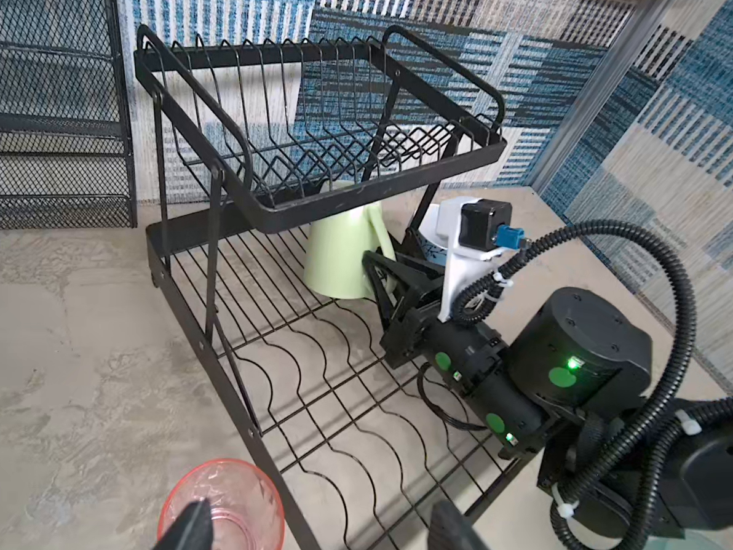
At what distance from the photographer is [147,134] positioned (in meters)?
0.504

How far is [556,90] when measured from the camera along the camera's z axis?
2.615 ft

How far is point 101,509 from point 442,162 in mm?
384

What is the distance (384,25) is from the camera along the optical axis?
569 mm

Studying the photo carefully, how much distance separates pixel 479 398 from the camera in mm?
336

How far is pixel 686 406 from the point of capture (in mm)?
268

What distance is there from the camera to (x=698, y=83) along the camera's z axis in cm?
70.9

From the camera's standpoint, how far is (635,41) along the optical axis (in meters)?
0.762

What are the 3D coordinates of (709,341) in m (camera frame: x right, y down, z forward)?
(0.546, 0.102, 0.728)

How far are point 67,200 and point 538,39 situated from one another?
0.726m

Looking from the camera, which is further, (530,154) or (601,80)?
(530,154)

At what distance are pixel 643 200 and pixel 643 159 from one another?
6.7cm

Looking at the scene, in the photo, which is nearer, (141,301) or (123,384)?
(123,384)

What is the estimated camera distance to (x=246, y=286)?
0.505 metres

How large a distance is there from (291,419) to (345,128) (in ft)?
1.377

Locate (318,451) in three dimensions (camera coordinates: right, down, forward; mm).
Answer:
(-50, 165, 403)

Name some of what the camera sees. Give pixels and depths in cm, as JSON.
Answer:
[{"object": "translucent pink tumbler", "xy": [243, 525], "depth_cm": 34.5}]

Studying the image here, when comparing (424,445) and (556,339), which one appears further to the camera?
(424,445)
